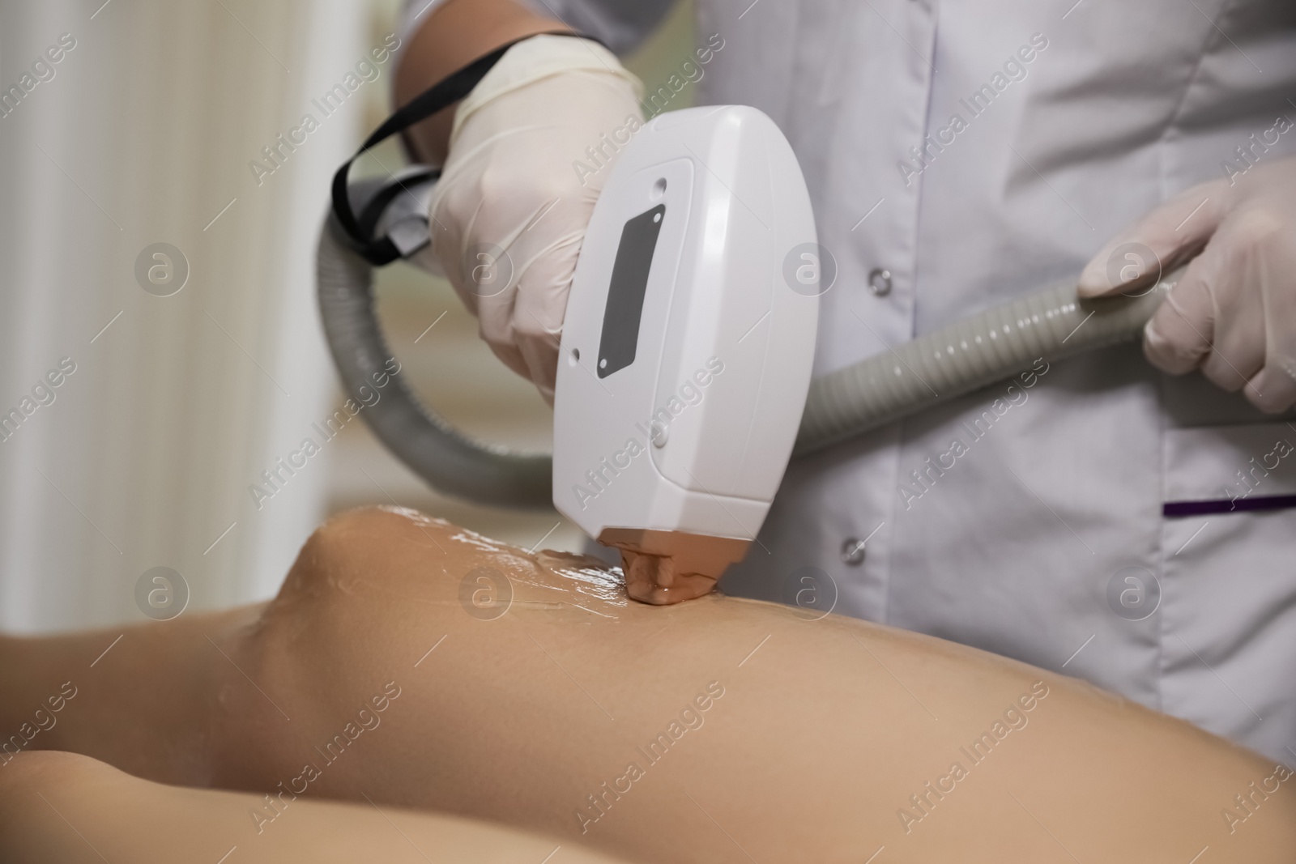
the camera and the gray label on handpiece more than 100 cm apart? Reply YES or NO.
NO
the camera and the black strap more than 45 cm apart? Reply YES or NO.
YES
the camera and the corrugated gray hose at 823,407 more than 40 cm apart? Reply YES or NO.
YES
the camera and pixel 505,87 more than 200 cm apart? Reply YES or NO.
NO
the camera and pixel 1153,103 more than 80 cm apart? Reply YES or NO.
NO
